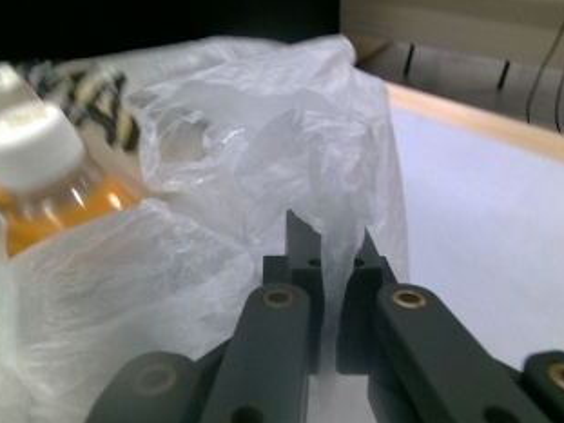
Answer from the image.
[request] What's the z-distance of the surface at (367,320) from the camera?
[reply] around 8.1 cm
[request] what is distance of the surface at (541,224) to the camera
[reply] around 27.3 cm
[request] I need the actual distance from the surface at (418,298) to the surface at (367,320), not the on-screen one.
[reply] around 1.4 cm
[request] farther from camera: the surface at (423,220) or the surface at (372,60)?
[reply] the surface at (372,60)
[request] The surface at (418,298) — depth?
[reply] around 7.1 cm
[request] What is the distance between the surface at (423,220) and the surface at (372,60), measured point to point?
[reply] around 198.8 cm
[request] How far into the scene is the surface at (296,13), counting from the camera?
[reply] around 123.6 cm
